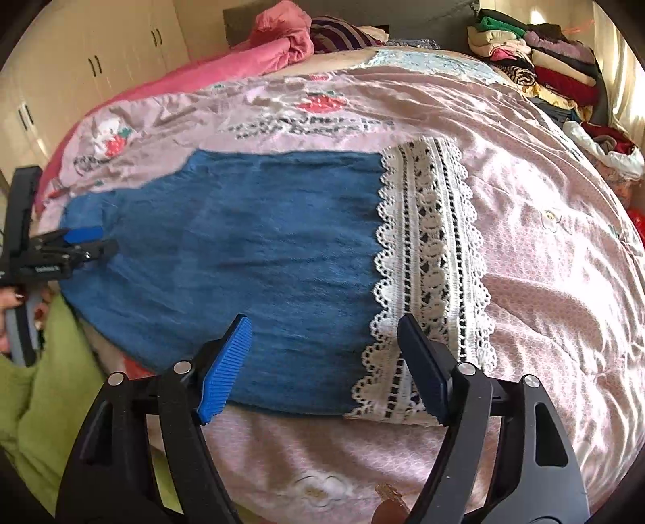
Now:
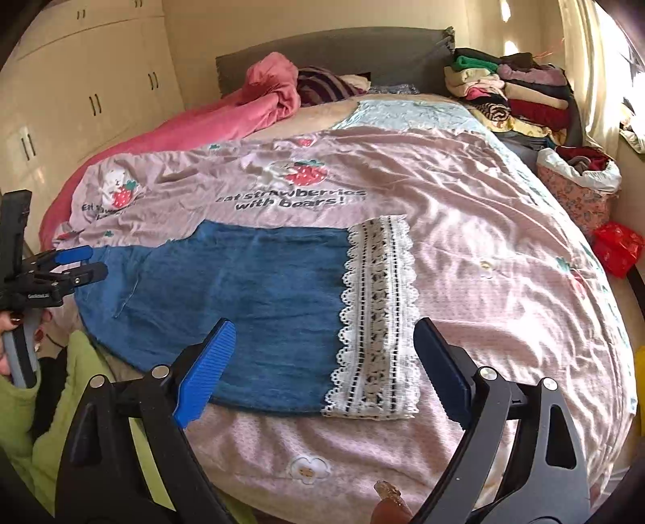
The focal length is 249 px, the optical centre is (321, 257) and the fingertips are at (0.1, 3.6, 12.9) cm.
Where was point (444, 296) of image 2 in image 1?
[509, 246]
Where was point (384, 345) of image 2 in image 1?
[445, 311]
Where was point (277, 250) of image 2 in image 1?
[283, 175]
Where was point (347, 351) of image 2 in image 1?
[387, 318]
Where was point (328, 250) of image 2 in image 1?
[354, 174]
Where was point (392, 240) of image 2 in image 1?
[442, 164]
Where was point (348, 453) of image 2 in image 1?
[379, 472]
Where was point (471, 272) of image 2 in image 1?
[535, 220]
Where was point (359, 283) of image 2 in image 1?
[401, 218]
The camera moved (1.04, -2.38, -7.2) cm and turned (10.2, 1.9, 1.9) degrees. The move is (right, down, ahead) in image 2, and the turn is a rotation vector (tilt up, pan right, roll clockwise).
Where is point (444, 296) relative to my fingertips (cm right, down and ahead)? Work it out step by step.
Same point in image 1: (509, 246)
Lens distortion: too large to triangulate
Depth ≈ 21.3 cm
Right of the camera ≈ 11.5 cm
Down from the camera ≈ 3.7 cm
Offset = (right, down, depth) − fingertips = (11.5, 3.7, 21.3) − (0.1, 3.6, 12.9) = (11.4, 0.1, 8.4) cm
If I closed now, would that point be between the fingertips? no
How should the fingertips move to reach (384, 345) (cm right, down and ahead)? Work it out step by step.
Same point in image 1: (445, 311)
Lens distortion: too large to triangulate
Depth ≈ 18.0 cm
Right of the camera ≈ 4.8 cm
Down from the camera ≈ 6.8 cm
Offset = (right, down, depth) − fingertips = (4.8, 6.8, 18.0) − (0.1, 3.6, 12.9) = (4.7, 3.2, 5.1) cm
If I closed now, would that point be between the fingertips? no
